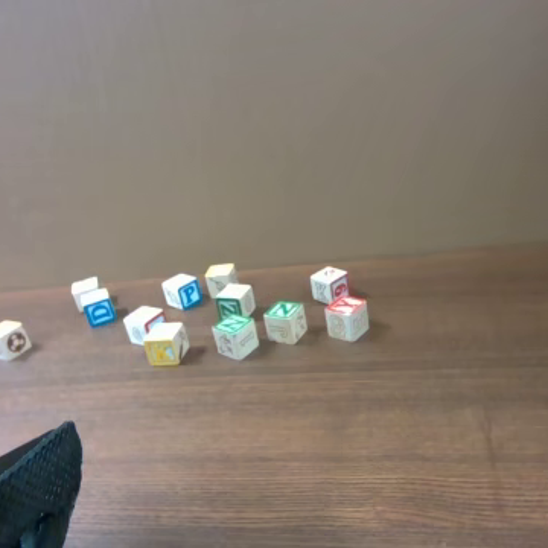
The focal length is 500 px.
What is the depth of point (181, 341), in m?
0.479
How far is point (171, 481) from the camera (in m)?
0.341
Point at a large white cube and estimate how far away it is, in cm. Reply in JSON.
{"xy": [346, 312], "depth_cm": 46.0}
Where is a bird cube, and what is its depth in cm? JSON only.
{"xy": [8, 341], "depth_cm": 52.1}
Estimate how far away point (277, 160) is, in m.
0.598
